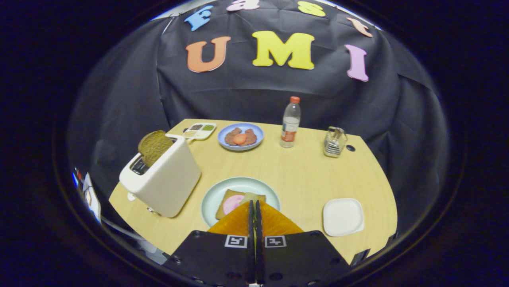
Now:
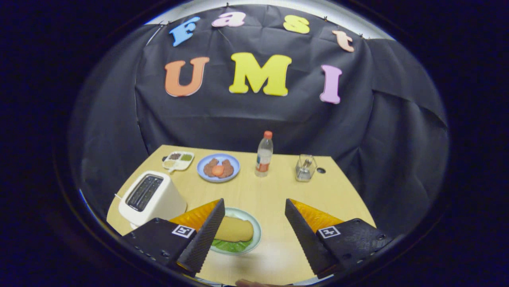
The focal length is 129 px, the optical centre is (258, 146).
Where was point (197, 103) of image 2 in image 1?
[220, 77]
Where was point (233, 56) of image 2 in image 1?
[254, 34]
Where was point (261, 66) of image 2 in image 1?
[283, 42]
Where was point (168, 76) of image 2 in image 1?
[190, 55]
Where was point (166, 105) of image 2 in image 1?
[189, 81]
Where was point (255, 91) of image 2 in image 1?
[280, 64]
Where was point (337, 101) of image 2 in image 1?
[365, 79]
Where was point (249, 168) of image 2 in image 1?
[274, 138]
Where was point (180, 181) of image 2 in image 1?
[198, 151]
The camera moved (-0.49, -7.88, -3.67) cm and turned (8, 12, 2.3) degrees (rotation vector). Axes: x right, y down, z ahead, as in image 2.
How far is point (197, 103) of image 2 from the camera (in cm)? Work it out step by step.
Same point in image 1: (220, 77)
Lens distortion: too large to triangulate
Depth by eye ≈ 70.0 cm
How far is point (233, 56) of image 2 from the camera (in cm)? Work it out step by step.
Same point in image 1: (254, 34)
Lens distortion: too large to triangulate
Depth by eye ≈ 57.5 cm
